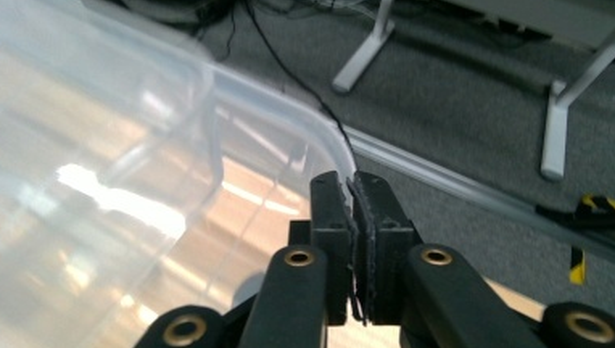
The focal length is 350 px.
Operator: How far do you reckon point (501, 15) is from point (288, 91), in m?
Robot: 0.80 m
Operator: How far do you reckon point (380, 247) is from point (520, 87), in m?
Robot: 1.62 m
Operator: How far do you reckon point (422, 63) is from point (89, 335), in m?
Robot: 1.48 m
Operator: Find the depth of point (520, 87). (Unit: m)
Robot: 1.40 m
